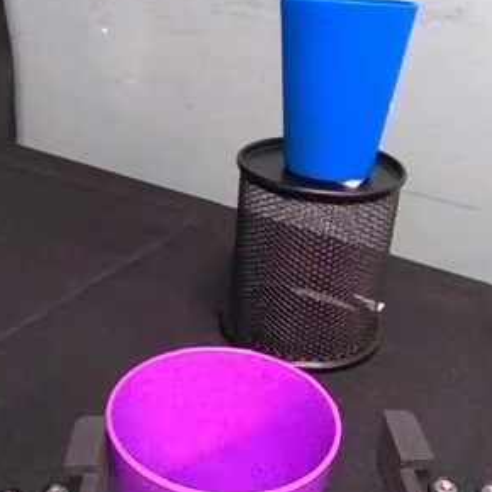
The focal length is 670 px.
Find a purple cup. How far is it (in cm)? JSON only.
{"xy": [224, 435], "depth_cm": 17.8}
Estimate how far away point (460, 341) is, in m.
0.375
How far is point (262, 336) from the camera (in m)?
0.348
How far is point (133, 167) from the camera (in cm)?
97.4
